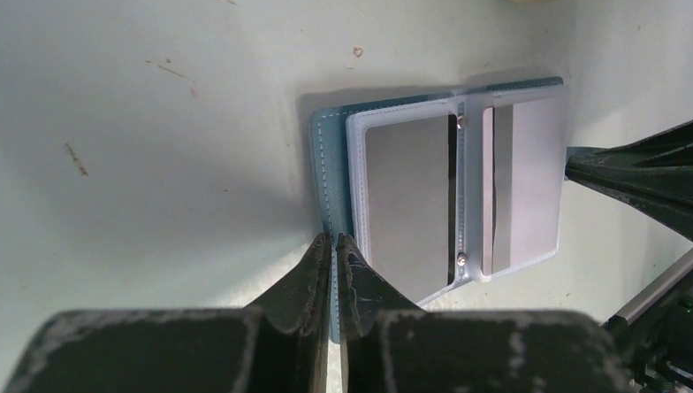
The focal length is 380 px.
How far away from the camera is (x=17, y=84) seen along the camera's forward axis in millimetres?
101

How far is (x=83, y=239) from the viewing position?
0.117m

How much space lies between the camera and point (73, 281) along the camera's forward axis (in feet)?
0.386

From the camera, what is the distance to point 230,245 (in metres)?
0.141

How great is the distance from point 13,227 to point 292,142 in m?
0.090

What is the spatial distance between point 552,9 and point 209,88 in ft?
0.606

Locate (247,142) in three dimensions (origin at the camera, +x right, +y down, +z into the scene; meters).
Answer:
(-0.036, -0.020, 0.136)

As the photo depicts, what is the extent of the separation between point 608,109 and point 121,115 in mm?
279

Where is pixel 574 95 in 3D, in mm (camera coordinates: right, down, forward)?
(137, -61, 229)

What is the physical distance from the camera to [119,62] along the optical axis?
0.367ft

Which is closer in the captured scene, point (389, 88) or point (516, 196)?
point (389, 88)

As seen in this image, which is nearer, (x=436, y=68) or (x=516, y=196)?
(x=436, y=68)

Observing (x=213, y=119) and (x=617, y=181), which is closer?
(x=213, y=119)

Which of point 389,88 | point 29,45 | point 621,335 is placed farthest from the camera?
point 621,335

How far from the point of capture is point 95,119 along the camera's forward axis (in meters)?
0.112

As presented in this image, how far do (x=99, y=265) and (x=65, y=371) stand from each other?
0.108 m

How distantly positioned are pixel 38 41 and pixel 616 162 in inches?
9.68

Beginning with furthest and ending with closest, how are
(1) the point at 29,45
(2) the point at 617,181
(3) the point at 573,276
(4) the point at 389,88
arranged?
(3) the point at 573,276
(2) the point at 617,181
(4) the point at 389,88
(1) the point at 29,45

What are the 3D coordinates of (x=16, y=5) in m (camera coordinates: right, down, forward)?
(-0.088, -0.051, 0.098)

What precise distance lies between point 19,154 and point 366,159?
0.366ft

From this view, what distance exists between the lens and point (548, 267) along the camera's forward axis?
0.834 feet

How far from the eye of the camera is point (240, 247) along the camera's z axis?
0.470ft

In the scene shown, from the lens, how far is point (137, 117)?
0.117 m
